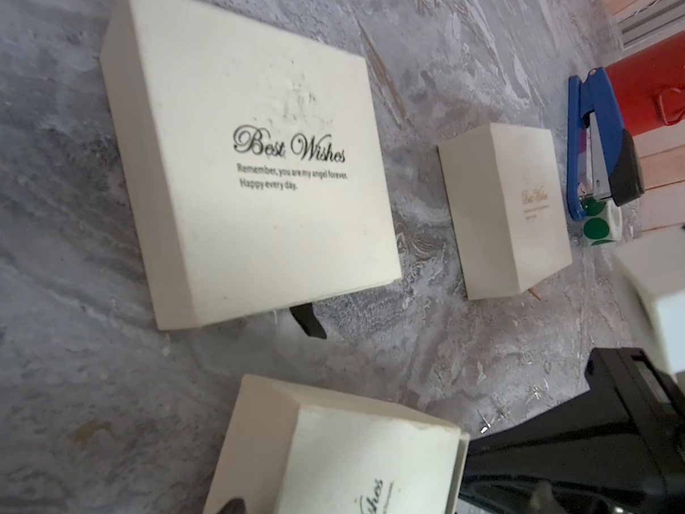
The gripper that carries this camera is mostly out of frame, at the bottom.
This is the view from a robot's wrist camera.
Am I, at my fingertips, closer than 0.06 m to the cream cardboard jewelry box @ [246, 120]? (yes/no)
No.
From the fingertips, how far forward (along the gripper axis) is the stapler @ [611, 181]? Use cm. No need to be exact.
Around 30 cm forward.
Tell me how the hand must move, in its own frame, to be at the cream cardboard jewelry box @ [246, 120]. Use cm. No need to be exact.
It's 4 cm left, 8 cm up and 5 cm forward in the gripper's frame.
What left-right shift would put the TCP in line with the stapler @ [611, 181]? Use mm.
Just about 210 mm right.
